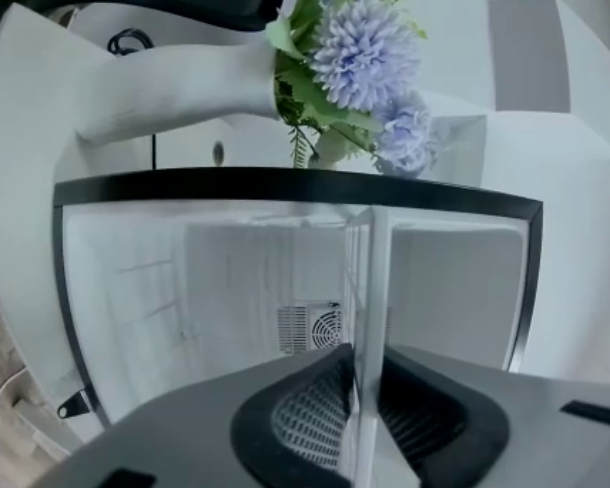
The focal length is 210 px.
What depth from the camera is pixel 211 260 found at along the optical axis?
330 millimetres

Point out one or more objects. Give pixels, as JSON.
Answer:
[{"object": "shelf", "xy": [364, 306]}]

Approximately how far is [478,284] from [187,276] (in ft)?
1.262

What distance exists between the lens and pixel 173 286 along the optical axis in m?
0.311

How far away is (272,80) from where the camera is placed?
0.469 feet

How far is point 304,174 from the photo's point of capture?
5.00 inches

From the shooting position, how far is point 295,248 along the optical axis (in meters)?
0.327

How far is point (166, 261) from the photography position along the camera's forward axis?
30.1cm

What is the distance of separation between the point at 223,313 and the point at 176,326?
7.4 centimetres

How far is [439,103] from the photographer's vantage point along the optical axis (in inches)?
15.88

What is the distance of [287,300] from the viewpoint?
33.5 cm

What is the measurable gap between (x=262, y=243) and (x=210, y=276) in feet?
0.321

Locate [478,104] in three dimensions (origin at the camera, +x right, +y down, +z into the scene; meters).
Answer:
(0.402, -0.353, 0.357)

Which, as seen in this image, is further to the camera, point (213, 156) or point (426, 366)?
point (213, 156)

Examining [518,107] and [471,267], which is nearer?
[471,267]

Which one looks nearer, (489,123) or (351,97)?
(351,97)

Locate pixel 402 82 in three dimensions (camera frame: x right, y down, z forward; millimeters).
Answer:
(43, -81, 82)
